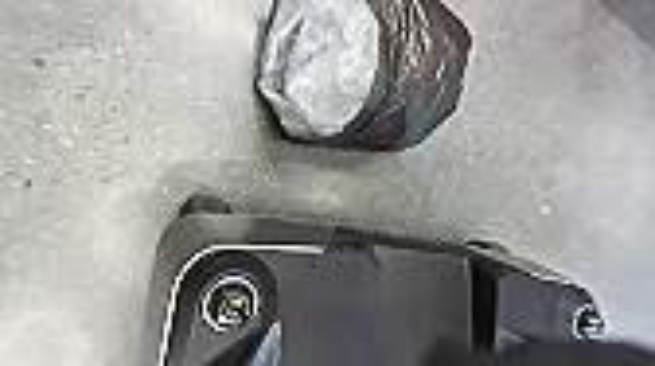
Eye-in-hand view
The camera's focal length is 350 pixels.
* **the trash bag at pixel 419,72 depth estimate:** 503 millimeters
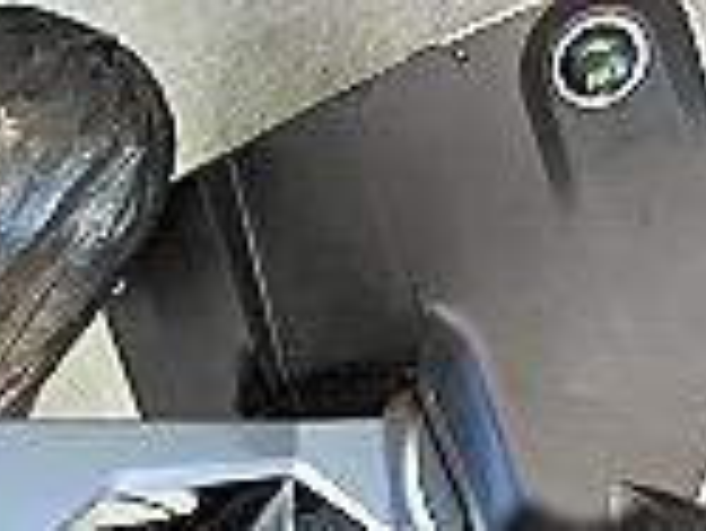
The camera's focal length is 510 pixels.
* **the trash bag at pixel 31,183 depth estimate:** 321 millimeters
